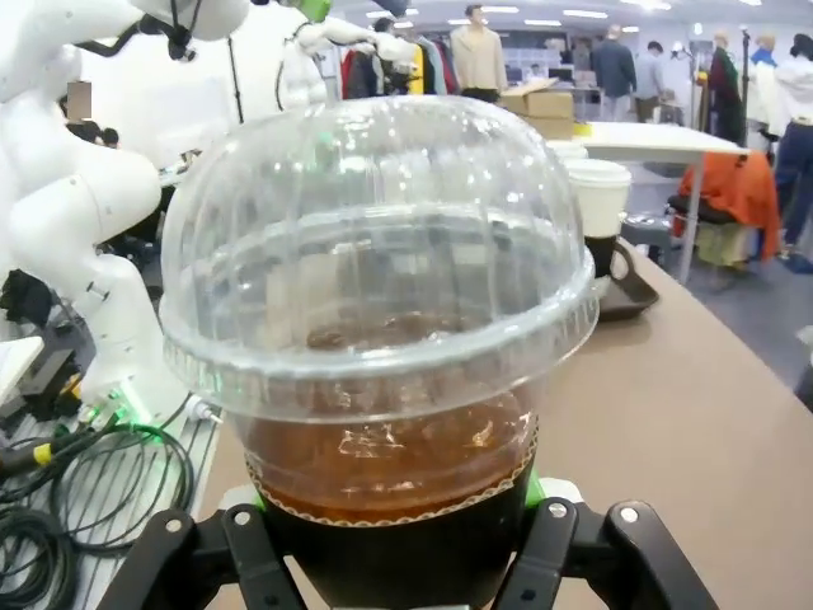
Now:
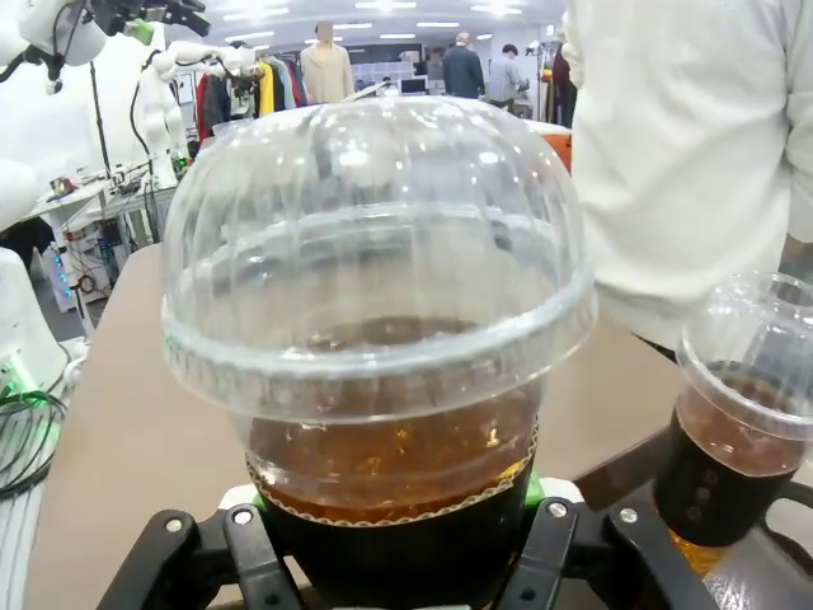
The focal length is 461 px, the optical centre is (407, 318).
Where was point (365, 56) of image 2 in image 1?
[510, 41]
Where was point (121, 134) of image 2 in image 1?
[263, 107]
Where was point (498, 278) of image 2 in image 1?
moved
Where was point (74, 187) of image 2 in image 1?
hidden
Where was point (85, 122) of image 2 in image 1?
[223, 95]
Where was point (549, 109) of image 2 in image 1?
[703, 115]
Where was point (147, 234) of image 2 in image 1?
hidden
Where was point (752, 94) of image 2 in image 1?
out of view
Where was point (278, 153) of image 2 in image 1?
moved
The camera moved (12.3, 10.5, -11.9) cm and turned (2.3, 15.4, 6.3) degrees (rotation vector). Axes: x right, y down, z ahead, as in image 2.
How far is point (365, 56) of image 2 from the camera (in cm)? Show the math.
Match in image 1: (510, 41)
Lens distortion: too large to triangulate
Depth ≈ 533.6 cm
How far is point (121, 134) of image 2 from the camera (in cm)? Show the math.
Match in image 1: (263, 107)
Lens distortion: too large to triangulate
Depth ≈ 211.0 cm
